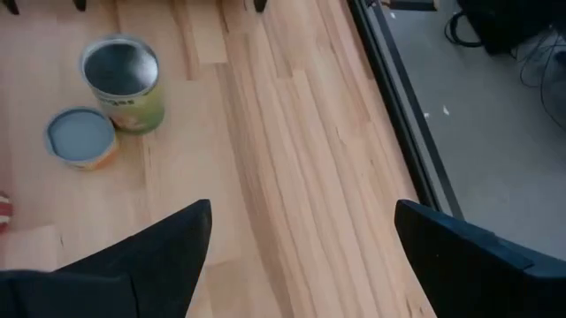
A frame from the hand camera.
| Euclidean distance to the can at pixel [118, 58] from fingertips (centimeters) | 25.6 |
